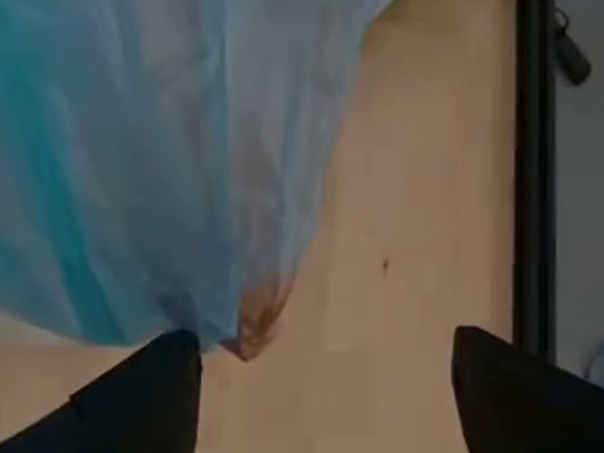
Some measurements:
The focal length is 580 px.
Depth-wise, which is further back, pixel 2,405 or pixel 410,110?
pixel 410,110
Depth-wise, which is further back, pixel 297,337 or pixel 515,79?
pixel 515,79
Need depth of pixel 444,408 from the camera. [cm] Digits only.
37.2
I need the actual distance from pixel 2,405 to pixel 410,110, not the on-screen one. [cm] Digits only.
32.6
